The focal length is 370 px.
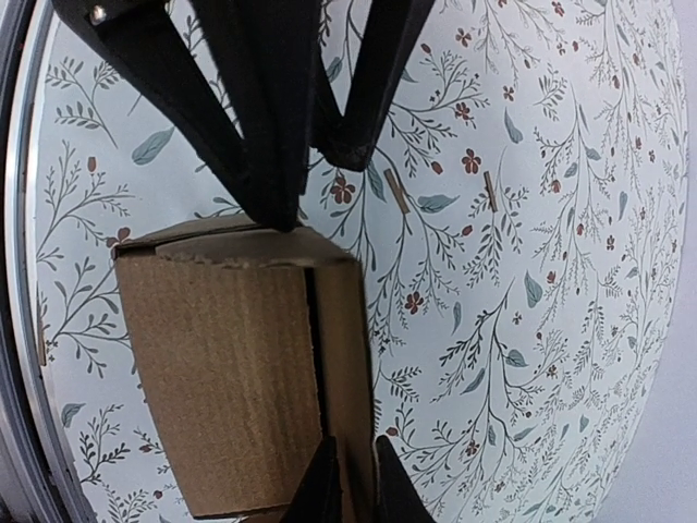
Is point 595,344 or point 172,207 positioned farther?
point 595,344

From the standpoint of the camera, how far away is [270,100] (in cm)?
5.5

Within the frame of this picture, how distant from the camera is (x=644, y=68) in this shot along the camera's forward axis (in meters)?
0.309

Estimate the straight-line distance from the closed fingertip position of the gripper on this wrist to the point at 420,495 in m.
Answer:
0.255

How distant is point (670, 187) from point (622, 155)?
0.145 meters

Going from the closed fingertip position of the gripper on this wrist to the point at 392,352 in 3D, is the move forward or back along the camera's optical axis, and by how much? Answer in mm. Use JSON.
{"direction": "forward", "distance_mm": 154}

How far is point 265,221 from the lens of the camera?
8.9cm

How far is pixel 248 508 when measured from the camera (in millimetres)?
112

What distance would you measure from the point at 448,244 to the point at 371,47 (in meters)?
0.181

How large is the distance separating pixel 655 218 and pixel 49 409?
612 millimetres

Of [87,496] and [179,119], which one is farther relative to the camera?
[87,496]

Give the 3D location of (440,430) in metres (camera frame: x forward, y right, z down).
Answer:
(0.274, 0.073, 0.139)

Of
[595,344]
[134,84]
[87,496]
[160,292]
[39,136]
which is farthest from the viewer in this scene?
[595,344]

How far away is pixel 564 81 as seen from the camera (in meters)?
0.264

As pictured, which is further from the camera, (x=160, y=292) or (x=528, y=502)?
(x=528, y=502)

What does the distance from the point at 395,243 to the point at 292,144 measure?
17.2 centimetres

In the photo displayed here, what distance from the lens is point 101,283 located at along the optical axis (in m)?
0.179

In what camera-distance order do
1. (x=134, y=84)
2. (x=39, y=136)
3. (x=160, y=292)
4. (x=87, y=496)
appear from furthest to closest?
(x=87, y=496)
(x=39, y=136)
(x=160, y=292)
(x=134, y=84)

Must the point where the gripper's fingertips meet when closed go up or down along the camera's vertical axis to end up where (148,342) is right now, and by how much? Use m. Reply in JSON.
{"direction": "up", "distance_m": 0.028}

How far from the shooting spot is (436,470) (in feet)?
0.926

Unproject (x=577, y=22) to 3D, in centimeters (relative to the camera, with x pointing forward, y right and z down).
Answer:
(26.2, 22.1, -23.0)

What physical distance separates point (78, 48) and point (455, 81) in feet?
0.796

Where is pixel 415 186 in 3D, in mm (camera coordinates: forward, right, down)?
(232, 42, -46)

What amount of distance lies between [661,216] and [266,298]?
1.600ft

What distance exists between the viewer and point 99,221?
0.173 meters

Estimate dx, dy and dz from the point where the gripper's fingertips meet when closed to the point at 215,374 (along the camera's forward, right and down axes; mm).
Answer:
(9, -42, -18)

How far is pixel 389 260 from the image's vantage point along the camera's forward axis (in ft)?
0.767
